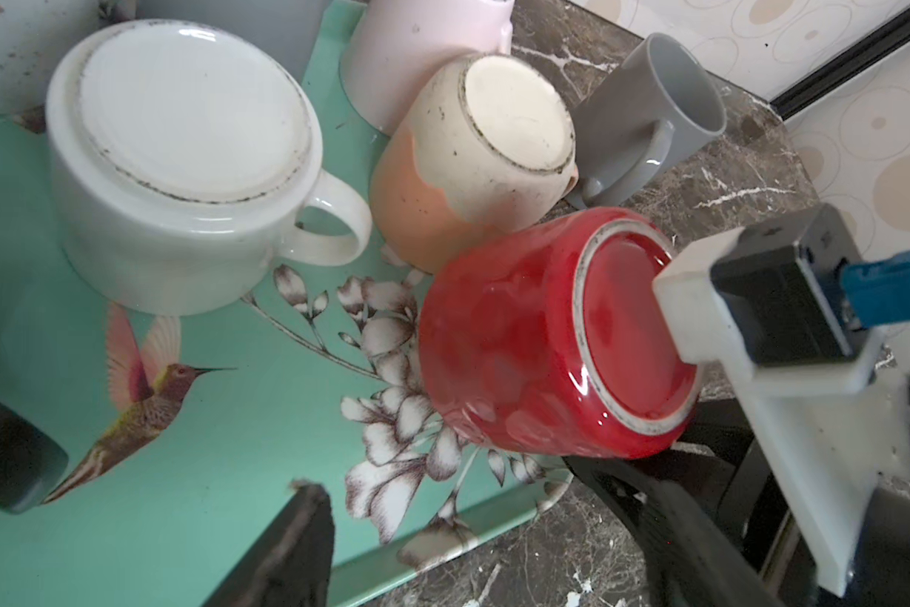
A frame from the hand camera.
### Would the red mug at pixel 551,367 have a smaller row number than the white mug at pixel 186,135 in an image array where row 0 is the top?
no

### If this image were projected onto a thin translucent screen, which side of the grey mug at pixel 650,116 would the white mug at pixel 186,135 seem to be on, left or right, to someone standing beside the projector?
left

### Which of the grey mug at pixel 650,116 or the red mug at pixel 551,367 has the larger y coordinate if y increases upward in the image?
the grey mug

### A rangefinder aimed at the grey mug at pixel 650,116 accidentally measured the red mug at pixel 551,367 instead. Is the resulting reading for the grey mug at pixel 650,116 too low or too high?
too low

### Is it wrong to say that the red mug at pixel 551,367 sits left of the white mug at pixel 186,135 from the camera's point of view?
yes

